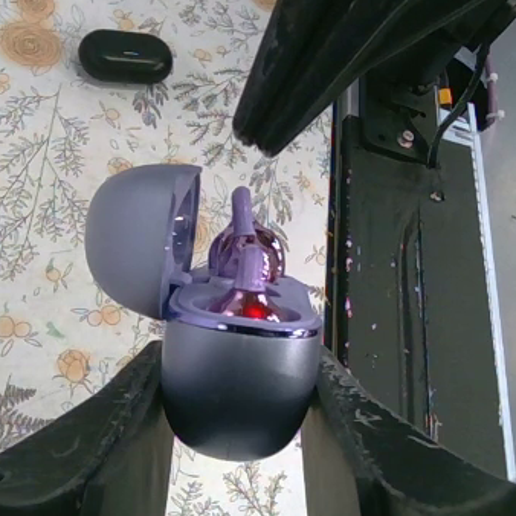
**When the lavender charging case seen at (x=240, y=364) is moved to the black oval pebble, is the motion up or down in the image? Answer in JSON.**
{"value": "up"}

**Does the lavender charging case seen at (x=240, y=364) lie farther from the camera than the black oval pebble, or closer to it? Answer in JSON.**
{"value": "closer"}

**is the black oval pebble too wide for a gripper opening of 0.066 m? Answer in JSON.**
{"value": false}

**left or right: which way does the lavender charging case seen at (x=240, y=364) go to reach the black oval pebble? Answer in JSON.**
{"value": "left"}

